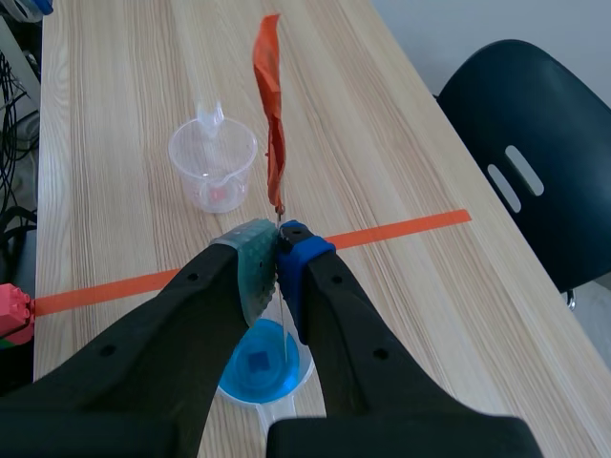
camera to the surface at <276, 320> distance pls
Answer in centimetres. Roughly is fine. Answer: It's roughly 41 cm from the lens.
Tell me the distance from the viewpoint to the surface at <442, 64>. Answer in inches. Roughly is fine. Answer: Maybe 43 in.
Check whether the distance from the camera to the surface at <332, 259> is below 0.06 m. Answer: No.
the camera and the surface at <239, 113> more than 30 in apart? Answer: No.
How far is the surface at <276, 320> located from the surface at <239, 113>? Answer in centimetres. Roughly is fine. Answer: It's about 33 cm.
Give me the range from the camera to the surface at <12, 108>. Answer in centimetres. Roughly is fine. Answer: About 122 cm from the camera.
